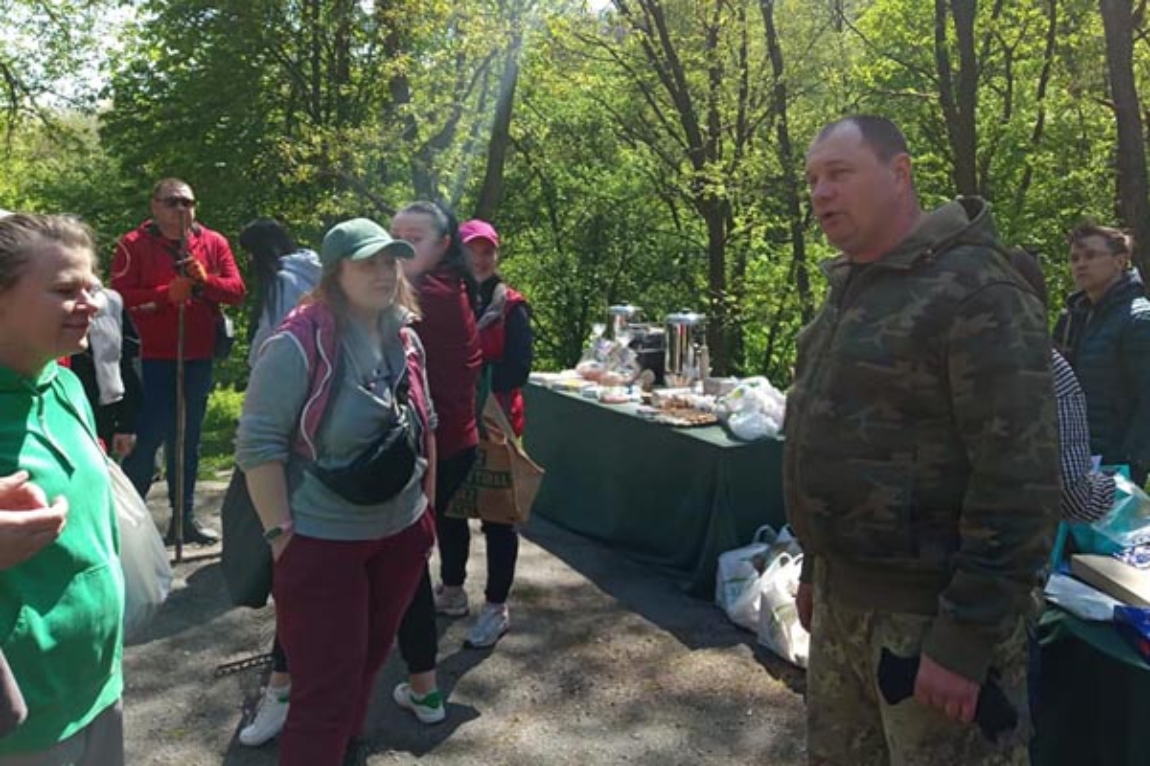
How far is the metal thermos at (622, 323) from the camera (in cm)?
657.0
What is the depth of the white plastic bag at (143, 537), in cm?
195.7
